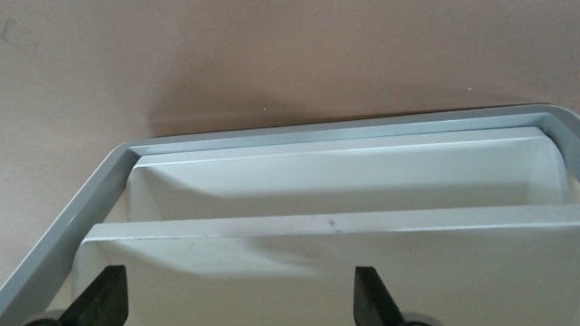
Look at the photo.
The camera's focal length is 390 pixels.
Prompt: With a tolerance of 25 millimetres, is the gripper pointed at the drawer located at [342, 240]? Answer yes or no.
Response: no

